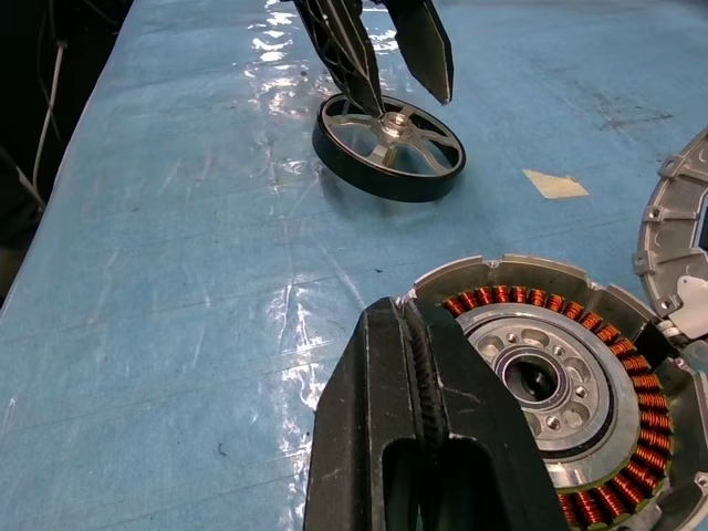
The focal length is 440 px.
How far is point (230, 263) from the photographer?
202 millimetres

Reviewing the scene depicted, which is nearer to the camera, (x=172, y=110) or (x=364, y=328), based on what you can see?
(x=364, y=328)

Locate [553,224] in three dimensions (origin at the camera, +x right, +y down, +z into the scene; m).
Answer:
(0.103, -0.024, 0.215)

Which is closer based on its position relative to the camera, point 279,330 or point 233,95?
point 279,330

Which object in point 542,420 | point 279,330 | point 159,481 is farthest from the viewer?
point 279,330

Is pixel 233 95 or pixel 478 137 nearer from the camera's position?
pixel 478 137

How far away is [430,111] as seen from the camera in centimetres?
29.8

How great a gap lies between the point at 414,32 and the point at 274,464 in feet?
0.716

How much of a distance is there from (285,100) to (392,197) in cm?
14.5

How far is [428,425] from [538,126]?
0.269 m

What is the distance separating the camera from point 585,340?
0.446 ft

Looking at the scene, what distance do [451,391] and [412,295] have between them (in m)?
0.081

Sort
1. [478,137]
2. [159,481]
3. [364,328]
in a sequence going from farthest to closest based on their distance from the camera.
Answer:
[478,137], [159,481], [364,328]

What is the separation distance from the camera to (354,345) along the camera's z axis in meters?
0.081

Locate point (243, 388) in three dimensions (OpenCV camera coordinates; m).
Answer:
(-0.039, 0.044, 0.160)

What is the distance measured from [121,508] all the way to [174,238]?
12.2 centimetres

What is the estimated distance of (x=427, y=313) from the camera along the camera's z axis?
8.6 cm

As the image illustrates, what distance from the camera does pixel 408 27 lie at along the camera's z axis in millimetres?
230

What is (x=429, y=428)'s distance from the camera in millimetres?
63

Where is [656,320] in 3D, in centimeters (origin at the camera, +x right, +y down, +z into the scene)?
(9.5, 1.5, 13.2)

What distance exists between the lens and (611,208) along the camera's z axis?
0.222m

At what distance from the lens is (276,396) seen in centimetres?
15.8

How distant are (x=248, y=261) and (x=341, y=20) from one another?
11.3 centimetres
